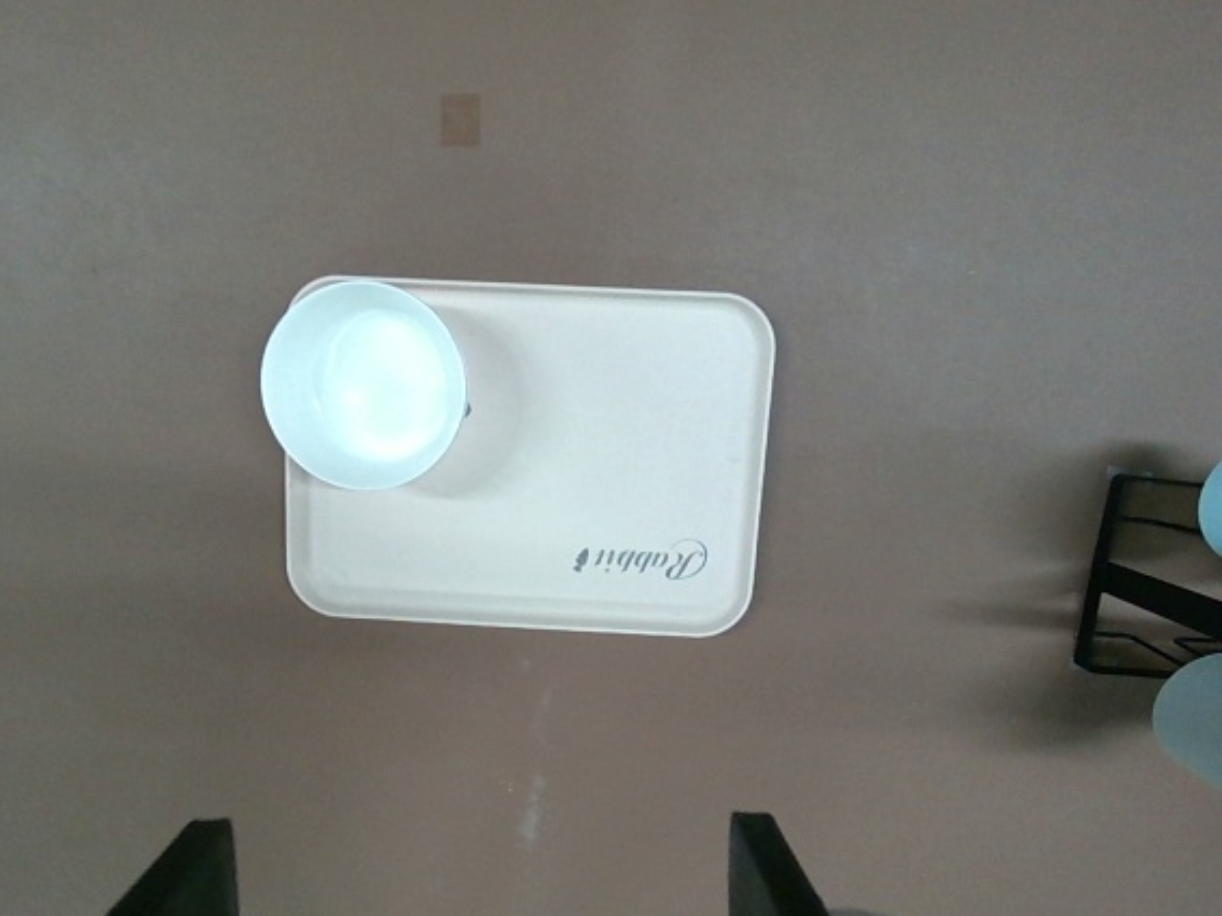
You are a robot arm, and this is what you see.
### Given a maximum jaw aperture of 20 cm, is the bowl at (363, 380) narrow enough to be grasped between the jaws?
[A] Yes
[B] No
[A]

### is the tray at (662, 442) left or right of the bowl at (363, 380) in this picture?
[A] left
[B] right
[B]

